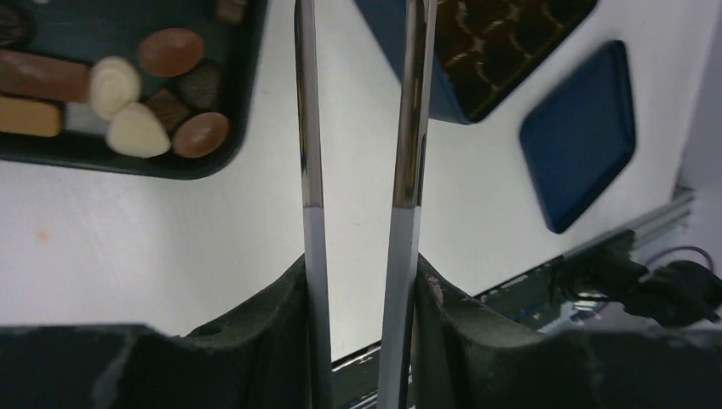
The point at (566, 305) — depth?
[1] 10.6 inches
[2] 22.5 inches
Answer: [2]
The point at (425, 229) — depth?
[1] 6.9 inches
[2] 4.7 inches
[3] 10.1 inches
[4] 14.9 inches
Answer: [4]
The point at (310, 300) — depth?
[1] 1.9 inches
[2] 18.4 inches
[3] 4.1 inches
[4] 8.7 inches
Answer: [3]
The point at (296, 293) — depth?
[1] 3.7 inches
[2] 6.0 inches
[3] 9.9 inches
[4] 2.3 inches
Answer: [1]
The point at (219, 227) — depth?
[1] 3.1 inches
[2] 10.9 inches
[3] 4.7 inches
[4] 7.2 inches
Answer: [2]
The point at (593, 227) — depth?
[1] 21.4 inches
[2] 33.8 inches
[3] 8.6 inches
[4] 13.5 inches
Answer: [1]
